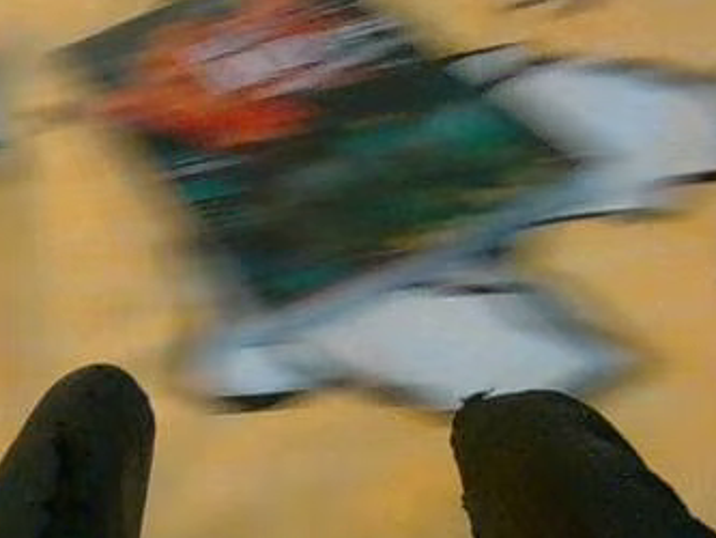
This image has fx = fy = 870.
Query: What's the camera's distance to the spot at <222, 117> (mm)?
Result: 347 millimeters from the camera.
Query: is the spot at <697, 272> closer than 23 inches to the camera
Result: yep
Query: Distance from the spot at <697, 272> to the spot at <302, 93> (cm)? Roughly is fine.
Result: Somewhere around 16 centimeters.
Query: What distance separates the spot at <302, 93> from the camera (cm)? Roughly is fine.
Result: Depth: 36 centimeters.
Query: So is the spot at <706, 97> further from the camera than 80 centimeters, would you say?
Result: nope
